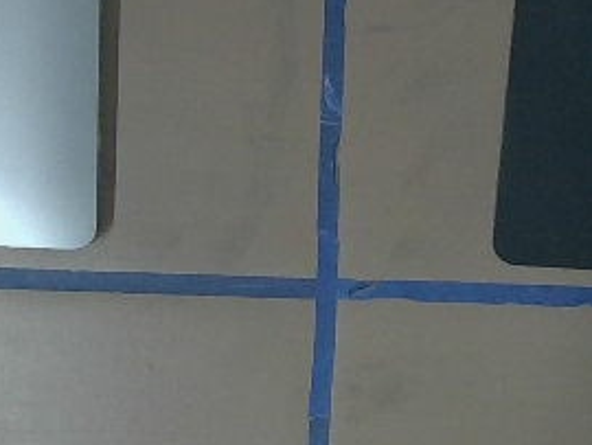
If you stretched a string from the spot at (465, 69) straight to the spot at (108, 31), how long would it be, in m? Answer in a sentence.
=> I'd say 0.162 metres.
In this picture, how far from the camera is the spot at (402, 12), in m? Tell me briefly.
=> About 0.460 metres from the camera.
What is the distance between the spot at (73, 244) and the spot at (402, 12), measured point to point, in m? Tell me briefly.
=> 0.184 metres or so.
